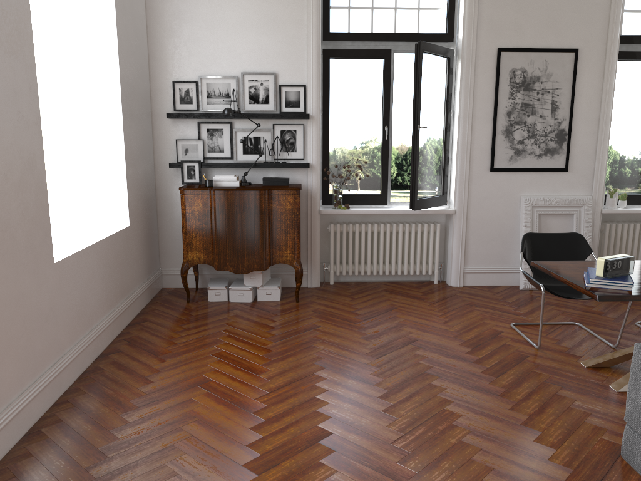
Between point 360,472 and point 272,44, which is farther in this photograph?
point 272,44

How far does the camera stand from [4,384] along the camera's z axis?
3.02 meters

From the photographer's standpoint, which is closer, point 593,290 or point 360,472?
point 360,472

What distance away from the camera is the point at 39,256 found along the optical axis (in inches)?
135

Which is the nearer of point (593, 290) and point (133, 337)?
point (593, 290)

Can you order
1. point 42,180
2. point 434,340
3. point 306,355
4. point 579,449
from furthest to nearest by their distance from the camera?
point 434,340, point 306,355, point 42,180, point 579,449

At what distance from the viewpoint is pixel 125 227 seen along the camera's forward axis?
5126 millimetres

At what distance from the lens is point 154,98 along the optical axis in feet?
19.7

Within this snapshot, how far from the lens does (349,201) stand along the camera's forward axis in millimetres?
6542

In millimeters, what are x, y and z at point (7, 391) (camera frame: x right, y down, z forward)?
(-1721, 765, 3054)

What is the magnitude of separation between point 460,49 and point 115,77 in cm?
358

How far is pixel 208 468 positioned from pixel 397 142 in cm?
749

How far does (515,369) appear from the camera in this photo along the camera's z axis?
163 inches

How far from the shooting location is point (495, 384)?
12.7ft

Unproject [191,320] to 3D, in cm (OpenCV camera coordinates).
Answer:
(-122, 64, 526)

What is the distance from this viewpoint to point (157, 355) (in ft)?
14.4

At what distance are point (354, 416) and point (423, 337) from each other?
1.57 meters

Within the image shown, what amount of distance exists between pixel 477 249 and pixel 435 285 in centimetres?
65

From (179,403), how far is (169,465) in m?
0.70

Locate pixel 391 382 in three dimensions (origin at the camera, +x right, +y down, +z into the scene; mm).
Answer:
(500, 917, 3906)

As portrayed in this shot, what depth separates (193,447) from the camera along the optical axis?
10.1ft

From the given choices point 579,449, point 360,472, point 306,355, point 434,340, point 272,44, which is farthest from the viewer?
point 272,44

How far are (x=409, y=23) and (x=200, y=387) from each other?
460 cm
